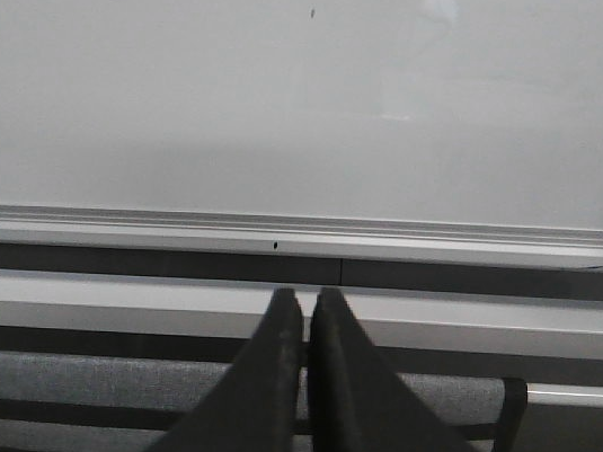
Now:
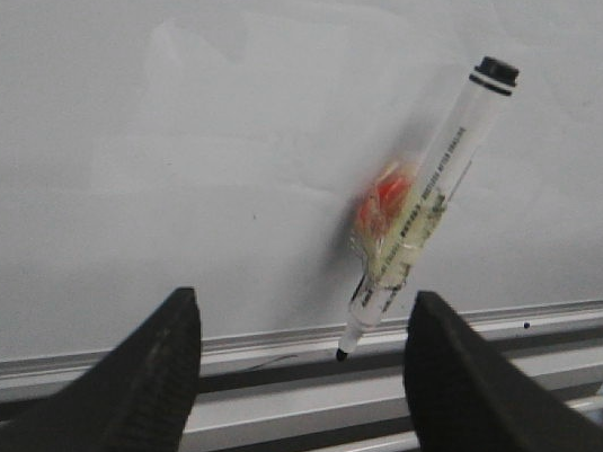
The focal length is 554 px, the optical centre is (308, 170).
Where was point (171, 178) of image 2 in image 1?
[527, 30]
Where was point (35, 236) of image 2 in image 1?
[390, 90]
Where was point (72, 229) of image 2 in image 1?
[423, 84]
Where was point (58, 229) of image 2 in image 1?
[410, 84]
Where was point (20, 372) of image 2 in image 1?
[358, 230]
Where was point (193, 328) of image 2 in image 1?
on the gripper
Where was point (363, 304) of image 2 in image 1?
out of view
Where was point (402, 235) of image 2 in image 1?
out of view
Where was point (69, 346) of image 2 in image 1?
[402, 210]
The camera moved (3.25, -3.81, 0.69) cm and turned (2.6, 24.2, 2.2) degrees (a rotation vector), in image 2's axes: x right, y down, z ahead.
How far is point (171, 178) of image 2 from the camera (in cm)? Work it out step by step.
In image 1: (527, 30)
Lens distortion: small
With the camera's turn undone = (527, 30) rotated by (-2.6, -24.2, -2.2) degrees = (277, 62)
Disparity in y = 62 - 178 = -116 px
Pixels from centre = 62 - 170 = -108 px
Depth = (focal length * move down - pixels from centre * move ahead) / disparity = (554 * (-3.81) - (-108) * 0.69) / (-116) = (-2110.74 - (-74.52)) / (-116) = -2036.22 / (-116) = 17.6 cm
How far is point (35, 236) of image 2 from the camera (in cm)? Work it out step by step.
In image 1: (390, 90)
Lens distortion: small
With the camera's turn undone = (390, 90) rotated by (-2.6, -24.2, -2.2) degrees = (149, 115)
Disparity in y = 115 - 236 = -121 px
Pixels from centre = 115 - 170 = -55 px
Depth = (focal length * move down - pixels from centre * move ahead) / disparity = (554 * (-3.81) - (-55) * 0.69) / (-121) = (-2110.74 - (-37.95)) / (-121) = -2072.79 / (-121) = 17.1 cm
